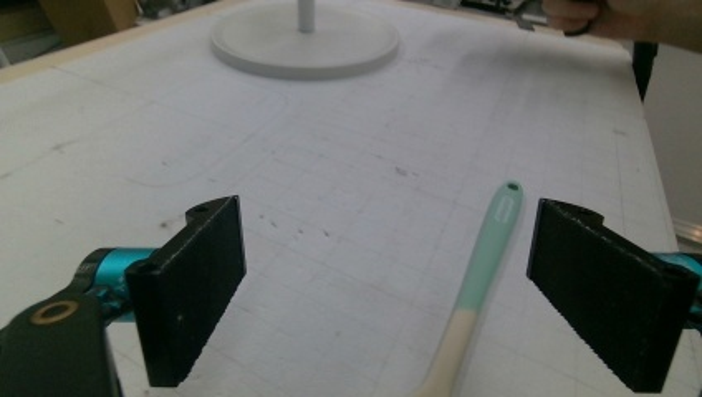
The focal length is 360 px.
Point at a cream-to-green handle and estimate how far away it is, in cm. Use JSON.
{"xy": [505, 204], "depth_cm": 22.2}
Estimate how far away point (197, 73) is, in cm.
33.5
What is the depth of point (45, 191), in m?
0.211
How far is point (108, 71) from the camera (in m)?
0.329
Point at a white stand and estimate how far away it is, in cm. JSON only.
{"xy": [340, 43], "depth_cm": 37.9}
